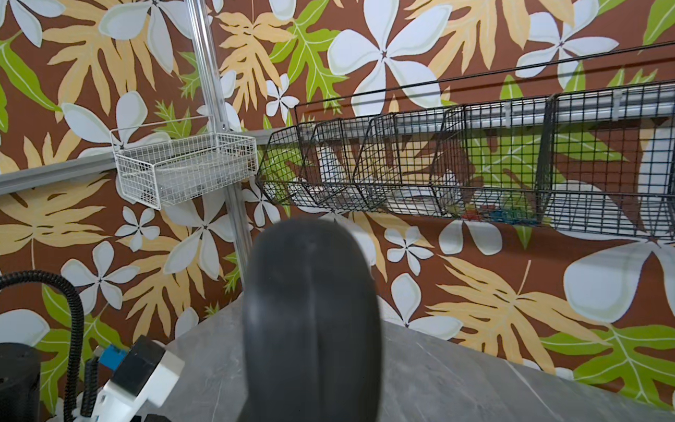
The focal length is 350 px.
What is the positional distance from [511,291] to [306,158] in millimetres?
445

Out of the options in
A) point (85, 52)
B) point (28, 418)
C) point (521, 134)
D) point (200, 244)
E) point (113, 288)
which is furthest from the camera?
point (200, 244)

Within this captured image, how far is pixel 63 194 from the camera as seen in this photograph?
622mm

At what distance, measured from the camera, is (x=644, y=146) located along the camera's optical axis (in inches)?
18.61

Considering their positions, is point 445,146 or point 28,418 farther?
point 445,146

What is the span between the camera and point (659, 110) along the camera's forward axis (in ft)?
1.417

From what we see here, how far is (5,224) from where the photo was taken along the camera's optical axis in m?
0.553

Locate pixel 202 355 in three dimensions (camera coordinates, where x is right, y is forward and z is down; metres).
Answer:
(-0.288, 0.716, 0.286)

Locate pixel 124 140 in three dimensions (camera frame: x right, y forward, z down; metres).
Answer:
(-0.461, 0.711, -0.143)

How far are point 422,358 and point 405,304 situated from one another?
119 millimetres

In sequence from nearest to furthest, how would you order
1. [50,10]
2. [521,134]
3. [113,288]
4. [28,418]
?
1. [28,418]
2. [521,134]
3. [50,10]
4. [113,288]

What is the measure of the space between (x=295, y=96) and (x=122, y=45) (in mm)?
381

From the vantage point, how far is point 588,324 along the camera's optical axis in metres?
0.576

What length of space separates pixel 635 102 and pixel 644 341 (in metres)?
0.315

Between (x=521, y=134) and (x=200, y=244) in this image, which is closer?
(x=521, y=134)

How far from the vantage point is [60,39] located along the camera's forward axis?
603 mm

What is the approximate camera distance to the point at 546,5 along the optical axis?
1.572ft

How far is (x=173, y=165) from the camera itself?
2.528 ft

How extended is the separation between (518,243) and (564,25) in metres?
0.291

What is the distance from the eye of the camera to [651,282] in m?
0.518

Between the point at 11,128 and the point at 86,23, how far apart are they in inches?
9.43

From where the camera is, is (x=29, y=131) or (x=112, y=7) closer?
(x=29, y=131)

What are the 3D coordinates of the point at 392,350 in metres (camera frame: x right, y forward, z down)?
(0.100, 0.679, 0.246)
